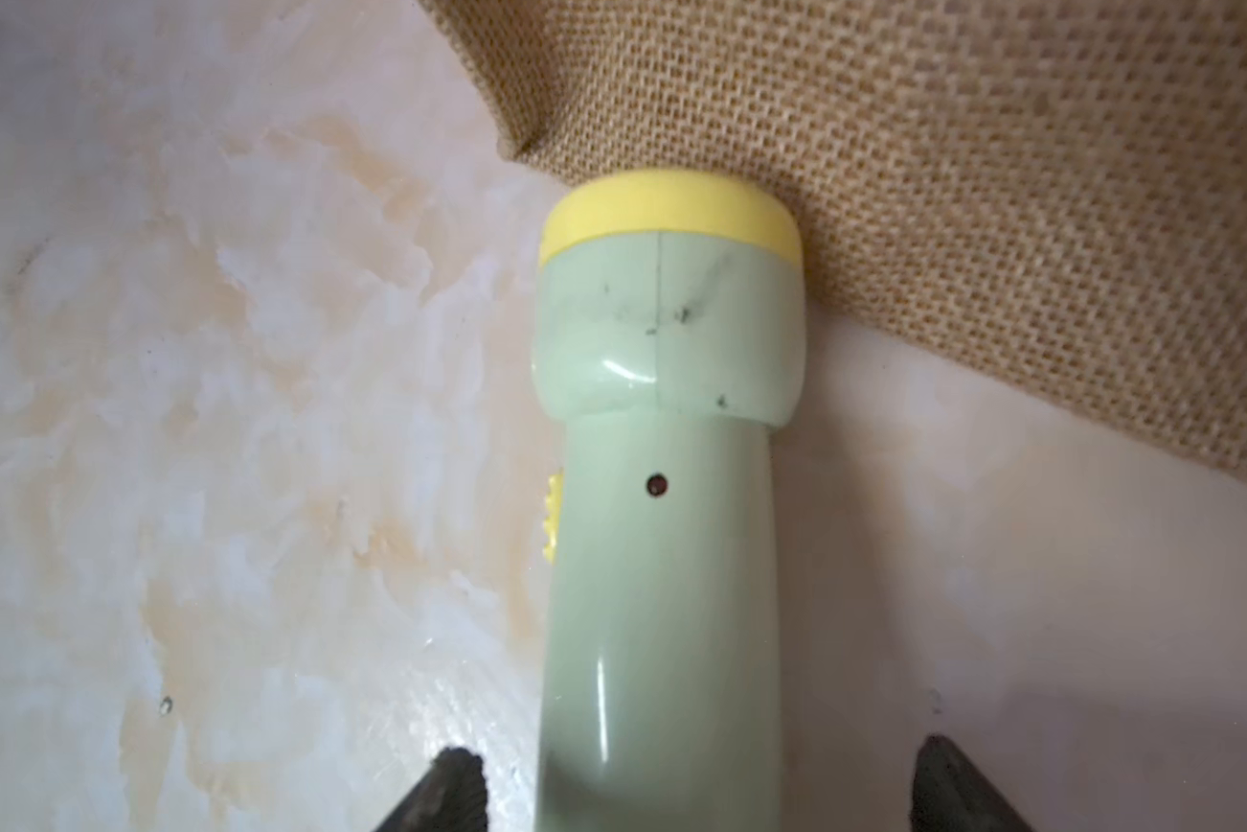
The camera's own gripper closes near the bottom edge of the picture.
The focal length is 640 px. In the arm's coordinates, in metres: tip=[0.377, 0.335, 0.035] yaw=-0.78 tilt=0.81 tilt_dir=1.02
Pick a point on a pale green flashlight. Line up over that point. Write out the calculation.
Pale green flashlight: at (655, 560)
Where the gripper would land: (701, 783)
Gap right in the image ~ -0.003 m
Gap up in the image ~ 0.028 m
Image right, in the arm's axes = (cos(yaw), sin(yaw)) = (cos(-0.78), sin(-0.78)) = (0.711, -0.703)
Image up, in the arm's axes = (-sin(yaw), cos(yaw)) = (0.703, 0.711)
Move = gap right * image right + gap up * image up = -0.003 * (0.711, -0.703) + 0.028 * (0.703, 0.711) = (0.018, 0.022) m
Target = tip + move = (0.377, 0.335) + (0.018, 0.022) = (0.395, 0.357) m
Length of the move = sqrt(0.018**2 + 0.022**2) = 0.028 m
Lined up before the move (within 0.02 m)? 0.028 >= 0.02, so no
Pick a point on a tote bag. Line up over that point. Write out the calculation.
Tote bag: at (1043, 114)
Where the gripper would land: (701, 783)
Gap right in the image ~ 0.053 m
Gap up in the image ~ 0.079 m
Image right, in the arm's axes = (cos(yaw), sin(yaw)) = (cos(-0.78), sin(-0.78)) = (0.711, -0.703)
Image up, in the arm's axes = (-sin(yaw), cos(yaw)) = (0.703, 0.711)
Move = gap right * image right + gap up * image up = 0.053 * (0.711, -0.703) + 0.079 * (0.703, 0.711) = (0.093, 0.019) m
Target = tip + move = (0.377, 0.335) + (0.093, 0.019) = (0.470, 0.354) m
Length of the move = sqrt(0.093**2 + 0.019**2) = 0.095 m
Lined up before the move (within 0.02 m)? 0.095 >= 0.02, so no
